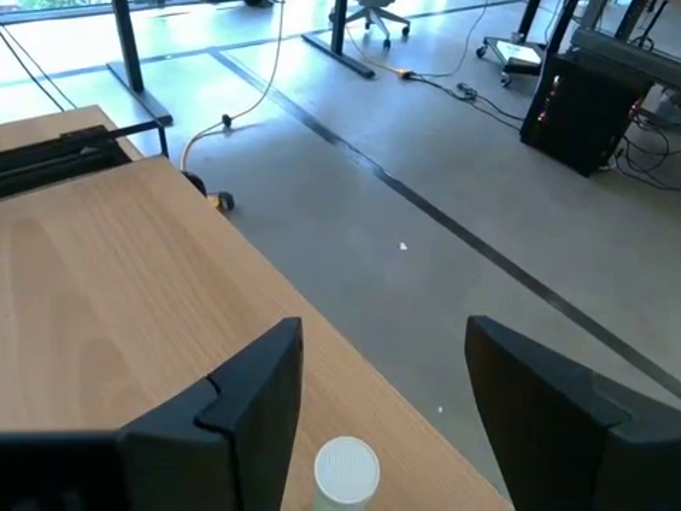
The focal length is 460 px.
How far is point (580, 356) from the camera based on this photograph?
156.0 centimetres

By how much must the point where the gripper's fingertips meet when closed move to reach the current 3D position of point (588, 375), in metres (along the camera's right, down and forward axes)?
(0.028, 0.001, -0.035)

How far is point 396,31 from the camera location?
3702mm

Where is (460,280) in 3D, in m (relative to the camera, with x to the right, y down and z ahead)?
(0.463, 0.096, 1.769)

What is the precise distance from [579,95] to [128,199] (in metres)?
2.513

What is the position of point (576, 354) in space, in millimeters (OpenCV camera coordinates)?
(817, 341, 1569)

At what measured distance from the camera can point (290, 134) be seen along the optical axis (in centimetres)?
241.0

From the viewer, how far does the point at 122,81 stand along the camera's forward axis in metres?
2.599

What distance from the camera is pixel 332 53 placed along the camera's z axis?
10.510 feet

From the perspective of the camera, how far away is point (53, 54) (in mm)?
2722

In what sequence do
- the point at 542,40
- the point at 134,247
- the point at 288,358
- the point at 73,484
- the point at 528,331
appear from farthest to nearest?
the point at 542,40
the point at 528,331
the point at 134,247
the point at 288,358
the point at 73,484

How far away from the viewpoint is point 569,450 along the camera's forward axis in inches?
2.56

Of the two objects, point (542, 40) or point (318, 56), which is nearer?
point (318, 56)

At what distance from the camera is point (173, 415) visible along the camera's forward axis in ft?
0.205

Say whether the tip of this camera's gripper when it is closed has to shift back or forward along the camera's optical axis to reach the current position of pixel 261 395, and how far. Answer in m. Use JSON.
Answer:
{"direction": "back", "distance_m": 0.039}

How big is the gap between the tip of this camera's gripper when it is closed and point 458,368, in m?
1.468

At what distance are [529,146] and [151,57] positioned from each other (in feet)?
7.733

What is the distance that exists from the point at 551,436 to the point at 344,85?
3.024 metres

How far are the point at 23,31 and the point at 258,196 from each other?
2.184 metres

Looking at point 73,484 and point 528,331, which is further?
point 528,331

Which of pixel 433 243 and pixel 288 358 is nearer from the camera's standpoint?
pixel 288 358

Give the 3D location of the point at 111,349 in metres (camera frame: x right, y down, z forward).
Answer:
(-0.136, 0.056, 0.274)

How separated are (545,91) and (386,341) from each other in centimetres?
177.7

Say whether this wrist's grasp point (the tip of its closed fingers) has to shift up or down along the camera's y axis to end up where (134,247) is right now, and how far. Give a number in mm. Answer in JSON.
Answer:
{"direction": "up", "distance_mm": 24}

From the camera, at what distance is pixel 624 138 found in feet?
8.608

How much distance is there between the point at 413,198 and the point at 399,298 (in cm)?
63.1

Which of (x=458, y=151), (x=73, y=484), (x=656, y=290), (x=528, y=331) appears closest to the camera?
(x=73, y=484)
